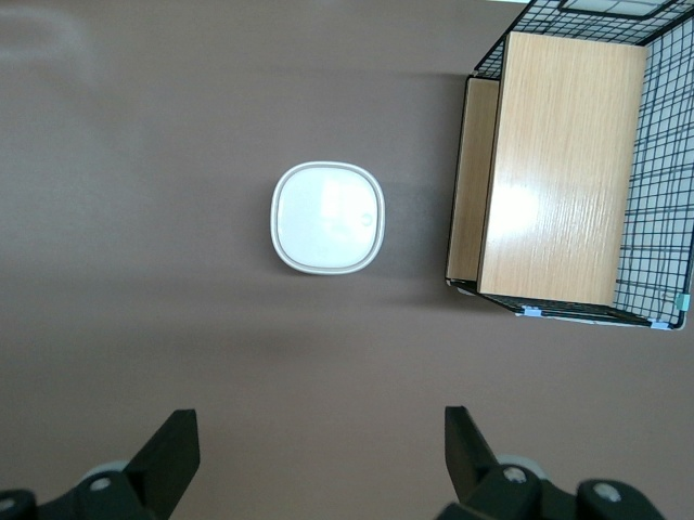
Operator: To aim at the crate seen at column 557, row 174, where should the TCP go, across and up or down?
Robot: 23.6 cm to the right, 10.8 cm up
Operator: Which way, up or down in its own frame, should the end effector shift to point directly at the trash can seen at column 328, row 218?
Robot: up
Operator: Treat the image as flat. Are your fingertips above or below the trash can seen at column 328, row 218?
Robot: below
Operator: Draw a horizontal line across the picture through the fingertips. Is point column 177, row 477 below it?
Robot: yes
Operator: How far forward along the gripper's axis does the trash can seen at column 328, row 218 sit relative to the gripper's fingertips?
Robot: 33.8 cm
